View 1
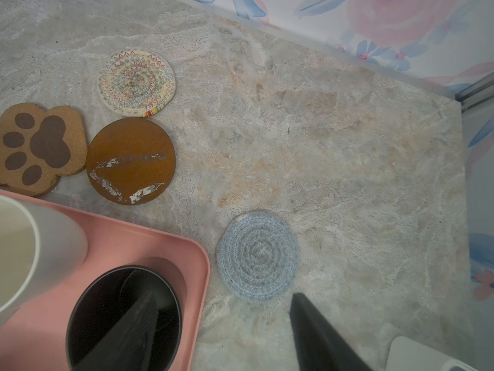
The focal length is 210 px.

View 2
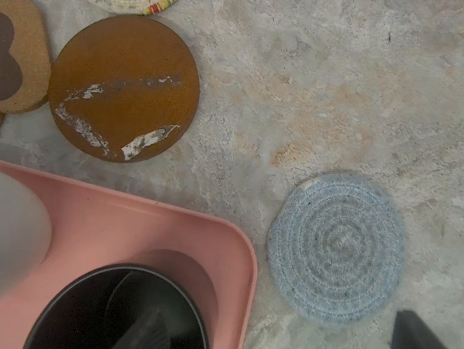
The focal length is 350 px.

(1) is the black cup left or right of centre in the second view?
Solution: left
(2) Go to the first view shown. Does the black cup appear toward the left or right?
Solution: left
